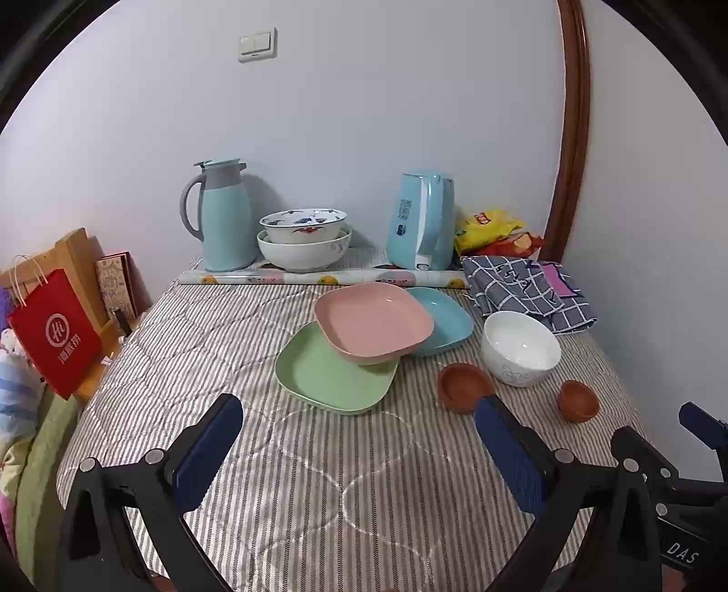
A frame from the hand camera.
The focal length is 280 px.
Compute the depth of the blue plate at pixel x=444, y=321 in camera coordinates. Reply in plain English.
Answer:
44.1 cm, roughly.
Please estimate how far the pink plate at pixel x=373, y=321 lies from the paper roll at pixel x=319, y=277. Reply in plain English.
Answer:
Roughly 17.6 cm.
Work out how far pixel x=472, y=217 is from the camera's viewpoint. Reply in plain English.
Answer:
I'd say 61.3 cm.
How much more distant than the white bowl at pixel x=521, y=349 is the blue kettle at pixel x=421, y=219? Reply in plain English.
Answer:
Looks like 12.1 cm.
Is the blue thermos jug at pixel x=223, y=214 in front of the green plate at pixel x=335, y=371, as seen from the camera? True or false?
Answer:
False
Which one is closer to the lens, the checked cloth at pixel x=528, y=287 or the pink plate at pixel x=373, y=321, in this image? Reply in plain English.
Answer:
The closer one is the pink plate.
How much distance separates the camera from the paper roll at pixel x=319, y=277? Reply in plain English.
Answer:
Somewhere near 51.5 cm.
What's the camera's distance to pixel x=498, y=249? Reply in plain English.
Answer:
About 55.5 cm from the camera.
